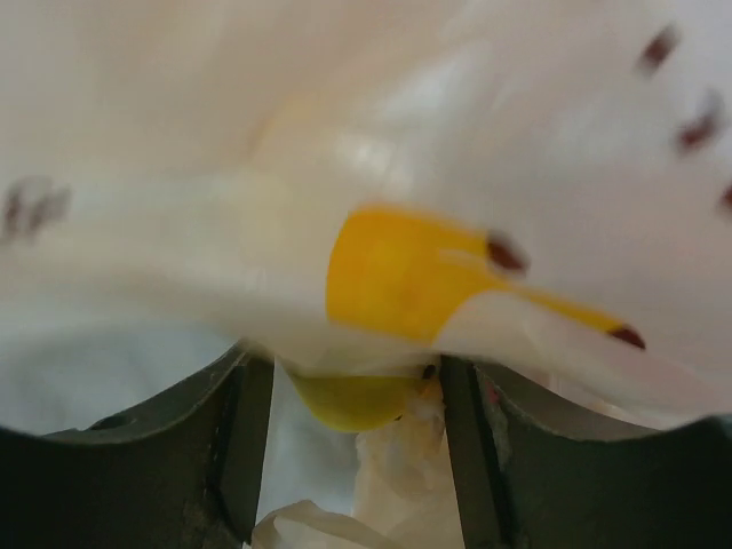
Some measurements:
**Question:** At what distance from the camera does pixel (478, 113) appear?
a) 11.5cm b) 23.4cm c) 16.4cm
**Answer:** c

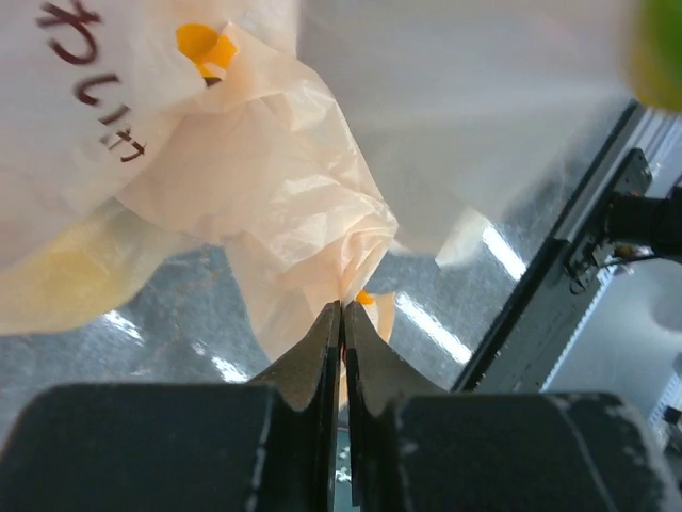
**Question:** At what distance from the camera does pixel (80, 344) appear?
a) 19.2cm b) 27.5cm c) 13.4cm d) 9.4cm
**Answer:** b

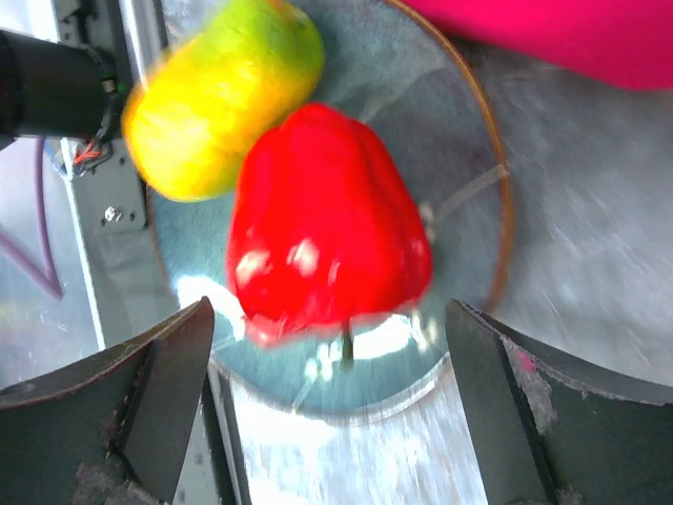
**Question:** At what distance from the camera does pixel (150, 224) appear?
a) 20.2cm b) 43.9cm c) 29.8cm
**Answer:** c

